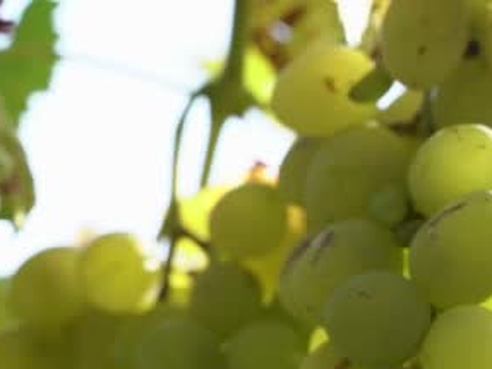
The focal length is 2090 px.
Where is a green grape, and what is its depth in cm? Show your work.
Location: (333, 265)
Opposite edges: (280, 301), (386, 229)
Span in pixels = √((386 − 280)² + (301 − 229)²) = 128 px
Real span ≈ 1.9 cm
Depth = focal length × real span / span in pixels = 2090 × 1.9 / 128 = 31.0 cm
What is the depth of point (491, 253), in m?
0.289
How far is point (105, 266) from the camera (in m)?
0.381
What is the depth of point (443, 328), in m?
0.290
